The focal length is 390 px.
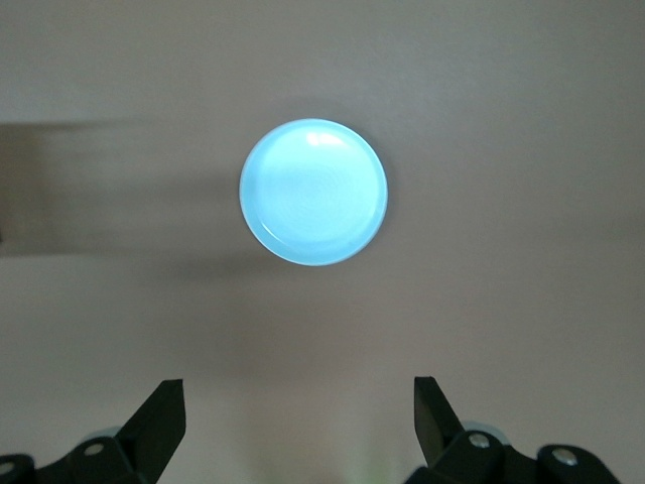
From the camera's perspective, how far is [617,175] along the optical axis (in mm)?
498

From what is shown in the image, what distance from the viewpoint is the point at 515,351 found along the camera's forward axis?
56.9cm

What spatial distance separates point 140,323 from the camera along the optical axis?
1.844 feet

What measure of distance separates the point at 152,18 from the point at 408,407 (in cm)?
63.0

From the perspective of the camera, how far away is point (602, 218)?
514 millimetres

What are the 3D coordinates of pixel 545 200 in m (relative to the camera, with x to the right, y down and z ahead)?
(0.289, -0.057, 0.508)

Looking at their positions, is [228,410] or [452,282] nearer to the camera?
[452,282]

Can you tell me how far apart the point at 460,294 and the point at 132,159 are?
0.47 m

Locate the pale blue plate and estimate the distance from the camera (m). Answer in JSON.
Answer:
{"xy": [313, 193], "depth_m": 0.504}

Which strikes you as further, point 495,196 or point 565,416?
point 565,416

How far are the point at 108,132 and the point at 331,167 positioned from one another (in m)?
0.28

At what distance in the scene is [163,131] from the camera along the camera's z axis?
48.8 centimetres

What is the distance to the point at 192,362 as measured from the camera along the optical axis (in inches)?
22.78

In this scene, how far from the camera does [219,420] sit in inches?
23.90

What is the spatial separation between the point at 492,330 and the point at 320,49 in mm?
443

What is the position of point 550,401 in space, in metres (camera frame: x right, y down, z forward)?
(0.346, 0.243, 0.593)

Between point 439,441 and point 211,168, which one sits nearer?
point 439,441

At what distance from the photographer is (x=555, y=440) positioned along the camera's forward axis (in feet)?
2.01
